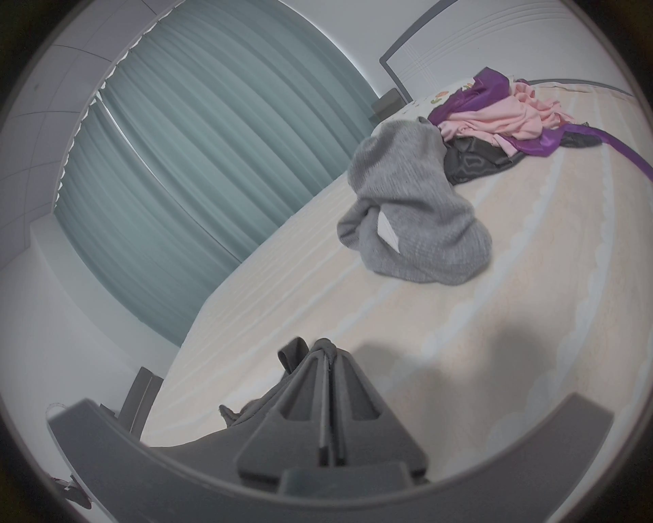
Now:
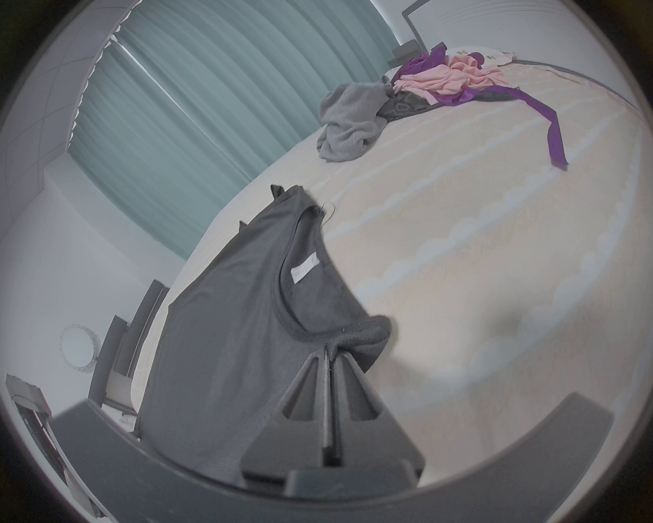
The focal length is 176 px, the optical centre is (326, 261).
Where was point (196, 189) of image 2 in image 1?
[183, 271]
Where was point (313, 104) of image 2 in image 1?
[303, 173]
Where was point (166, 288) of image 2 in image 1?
[157, 377]
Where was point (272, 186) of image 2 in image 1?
[286, 352]
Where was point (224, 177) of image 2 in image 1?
[213, 259]
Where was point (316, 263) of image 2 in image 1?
out of view
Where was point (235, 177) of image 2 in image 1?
[225, 259]
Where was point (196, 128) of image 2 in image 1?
[180, 205]
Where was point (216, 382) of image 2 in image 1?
out of view
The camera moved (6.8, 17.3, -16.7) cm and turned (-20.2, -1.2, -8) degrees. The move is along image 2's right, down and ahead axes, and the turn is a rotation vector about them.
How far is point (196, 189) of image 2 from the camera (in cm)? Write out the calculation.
Same point in image 1: (183, 271)
Lens distortion: too large to triangulate
Depth by eye ≈ 145.2 cm
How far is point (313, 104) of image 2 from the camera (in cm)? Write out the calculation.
Same point in image 1: (303, 173)
Lens distortion: too large to triangulate
Depth by eye ≈ 107.5 cm
